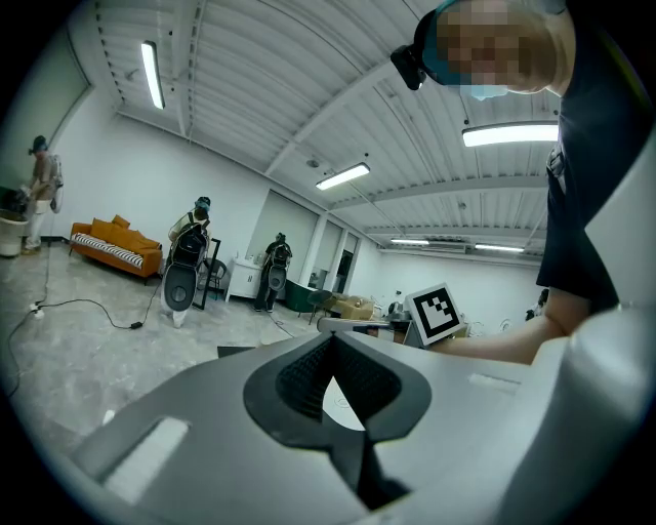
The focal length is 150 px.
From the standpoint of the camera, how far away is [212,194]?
247.7 centimetres

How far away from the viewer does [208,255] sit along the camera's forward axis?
184.4 cm

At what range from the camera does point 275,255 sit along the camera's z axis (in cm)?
270.4

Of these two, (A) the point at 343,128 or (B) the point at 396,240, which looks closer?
(A) the point at 343,128

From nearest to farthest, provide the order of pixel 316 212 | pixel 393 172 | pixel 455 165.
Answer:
pixel 455 165 < pixel 393 172 < pixel 316 212

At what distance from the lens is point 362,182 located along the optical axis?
272.6 cm

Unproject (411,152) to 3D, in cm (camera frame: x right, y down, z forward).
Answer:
(110.9, -145.1, 170.7)

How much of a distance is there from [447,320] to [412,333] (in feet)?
0.164

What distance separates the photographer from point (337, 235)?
4555mm

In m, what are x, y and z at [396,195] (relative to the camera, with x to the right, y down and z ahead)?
(1.238, -1.189, 2.633)

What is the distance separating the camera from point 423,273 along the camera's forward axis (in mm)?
4410

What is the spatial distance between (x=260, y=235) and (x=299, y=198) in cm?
135.5

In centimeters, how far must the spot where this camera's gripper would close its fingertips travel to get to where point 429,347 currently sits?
13.0

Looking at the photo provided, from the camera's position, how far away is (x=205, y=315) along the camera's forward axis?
1.697 metres

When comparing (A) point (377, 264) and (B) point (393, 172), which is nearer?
(B) point (393, 172)

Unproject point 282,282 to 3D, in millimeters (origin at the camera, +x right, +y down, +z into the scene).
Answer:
(-865, 431, 2735)

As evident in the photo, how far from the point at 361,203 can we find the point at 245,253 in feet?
9.010

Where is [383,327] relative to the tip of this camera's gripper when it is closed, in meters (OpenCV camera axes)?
(0.060, 0.033, 0.069)

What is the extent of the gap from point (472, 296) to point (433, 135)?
4.305 meters

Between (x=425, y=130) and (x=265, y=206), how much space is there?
10.587 feet

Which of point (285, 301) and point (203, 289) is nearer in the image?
point (203, 289)

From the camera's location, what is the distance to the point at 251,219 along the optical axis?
3.046 m

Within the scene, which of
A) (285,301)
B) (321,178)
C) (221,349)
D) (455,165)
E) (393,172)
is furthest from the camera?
(285,301)

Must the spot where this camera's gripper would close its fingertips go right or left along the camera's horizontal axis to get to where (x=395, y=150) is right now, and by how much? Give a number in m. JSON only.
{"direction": "right", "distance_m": 0.890}

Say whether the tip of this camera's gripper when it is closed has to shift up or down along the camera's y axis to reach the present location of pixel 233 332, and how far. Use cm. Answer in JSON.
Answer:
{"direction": "down", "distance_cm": 85.8}

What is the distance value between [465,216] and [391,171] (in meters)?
1.957

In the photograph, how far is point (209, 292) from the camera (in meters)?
2.492
